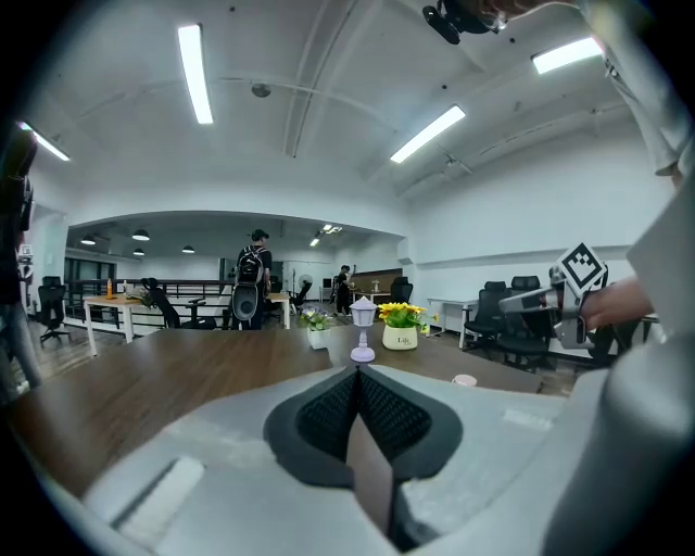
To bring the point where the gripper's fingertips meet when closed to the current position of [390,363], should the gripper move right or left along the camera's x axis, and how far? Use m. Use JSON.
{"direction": "right", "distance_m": 0.105}

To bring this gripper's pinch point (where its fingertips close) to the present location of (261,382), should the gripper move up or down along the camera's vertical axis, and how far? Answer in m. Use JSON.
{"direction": "down", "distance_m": 0.177}

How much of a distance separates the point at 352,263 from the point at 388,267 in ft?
5.626

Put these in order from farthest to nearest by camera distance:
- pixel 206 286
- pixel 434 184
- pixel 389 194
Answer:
pixel 389 194, pixel 434 184, pixel 206 286

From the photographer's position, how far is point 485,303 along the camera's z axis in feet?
6.673

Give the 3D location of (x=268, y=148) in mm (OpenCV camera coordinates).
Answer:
(-1530, -2483, 2323)

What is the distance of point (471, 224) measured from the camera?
2375 millimetres

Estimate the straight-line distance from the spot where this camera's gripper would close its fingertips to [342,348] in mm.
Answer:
492

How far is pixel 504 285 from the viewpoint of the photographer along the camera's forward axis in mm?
1892

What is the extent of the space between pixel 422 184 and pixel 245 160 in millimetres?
3415

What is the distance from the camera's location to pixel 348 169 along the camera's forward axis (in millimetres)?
2997

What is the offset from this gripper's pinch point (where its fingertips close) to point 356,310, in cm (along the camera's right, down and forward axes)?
(0.6, 2.5, 34.8)

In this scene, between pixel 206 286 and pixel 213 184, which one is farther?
pixel 206 286

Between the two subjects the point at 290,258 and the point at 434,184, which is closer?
the point at 434,184

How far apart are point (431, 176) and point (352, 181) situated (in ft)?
5.138

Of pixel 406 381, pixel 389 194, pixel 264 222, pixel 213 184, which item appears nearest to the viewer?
pixel 406 381

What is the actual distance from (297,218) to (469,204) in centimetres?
310.0

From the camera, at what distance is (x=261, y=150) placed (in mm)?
2290

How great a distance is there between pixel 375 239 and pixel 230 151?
411.7 cm

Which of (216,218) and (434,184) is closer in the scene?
(434,184)

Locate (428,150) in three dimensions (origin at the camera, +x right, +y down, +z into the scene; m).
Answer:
(1.292, -2.236, 2.169)

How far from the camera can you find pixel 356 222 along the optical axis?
3119mm

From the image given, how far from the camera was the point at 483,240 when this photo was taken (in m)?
2.218

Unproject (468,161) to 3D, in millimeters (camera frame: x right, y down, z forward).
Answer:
(1958, -2040, 2019)

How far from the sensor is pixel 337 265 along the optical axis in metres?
5.523

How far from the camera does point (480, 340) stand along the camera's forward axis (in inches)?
85.10

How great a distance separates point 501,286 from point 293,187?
3775 millimetres
